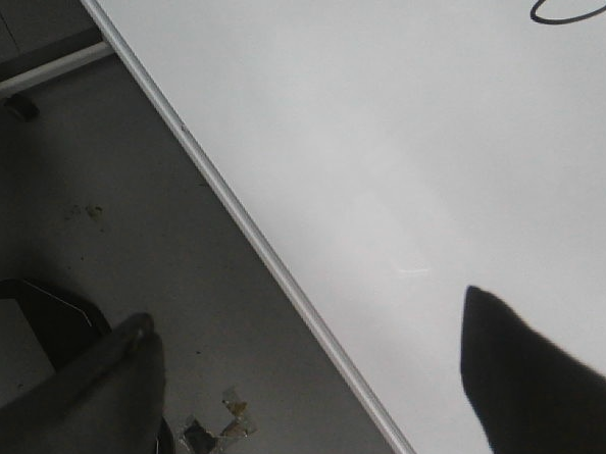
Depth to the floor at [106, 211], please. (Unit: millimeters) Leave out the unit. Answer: 1145
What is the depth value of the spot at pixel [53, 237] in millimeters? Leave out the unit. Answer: 1108
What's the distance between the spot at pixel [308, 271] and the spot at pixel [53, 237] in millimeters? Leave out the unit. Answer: 874
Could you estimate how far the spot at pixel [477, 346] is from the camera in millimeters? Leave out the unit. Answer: 107
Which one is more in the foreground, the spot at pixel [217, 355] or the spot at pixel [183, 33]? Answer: spot at pixel [183, 33]
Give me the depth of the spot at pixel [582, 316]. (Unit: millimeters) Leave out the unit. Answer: 310
